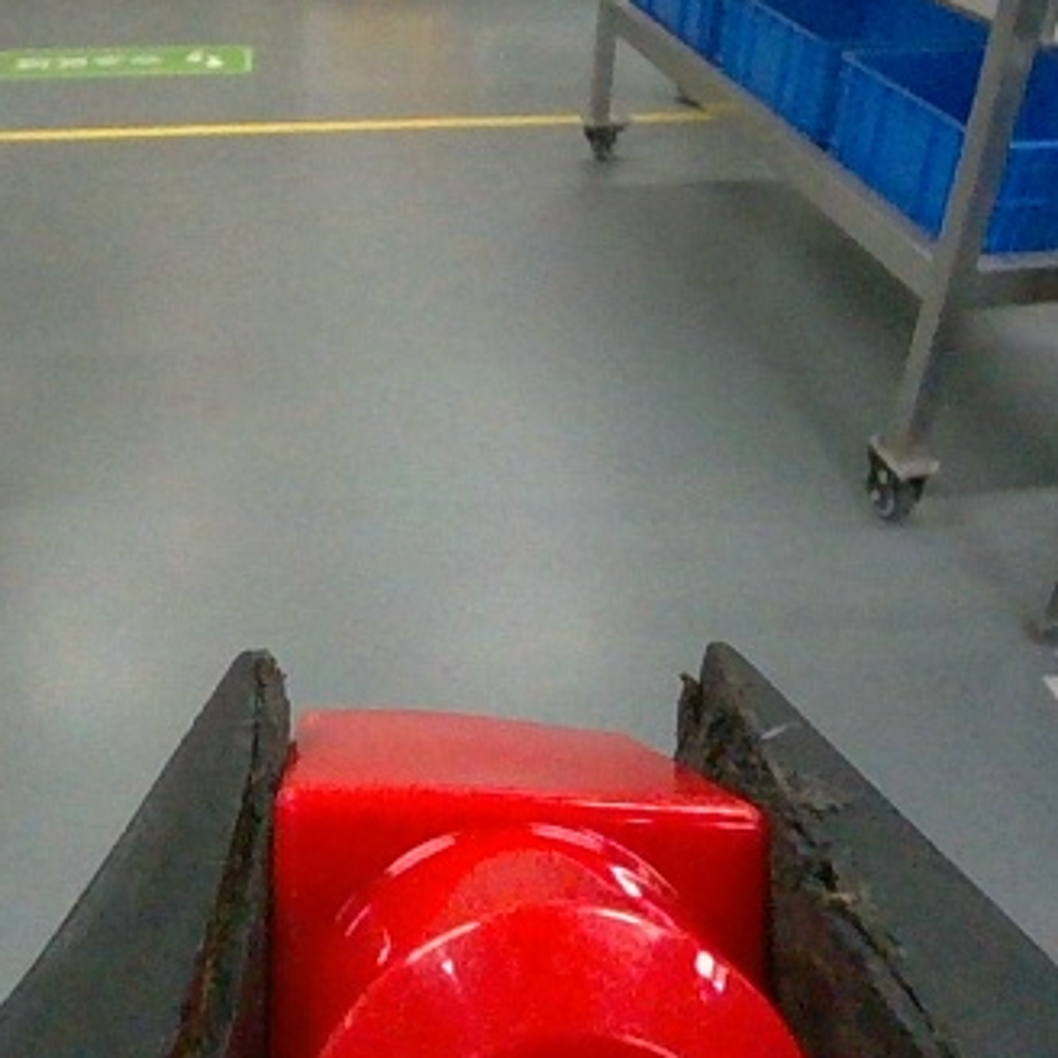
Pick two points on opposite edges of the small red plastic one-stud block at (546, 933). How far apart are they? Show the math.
Real size ≈ 3.1 cm
Edge pixels: (272, 933), (762, 933)
Size in the image = 762 − 272 = 490 px
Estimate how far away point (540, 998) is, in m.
0.07
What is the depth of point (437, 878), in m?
0.07
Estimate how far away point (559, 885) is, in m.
0.07
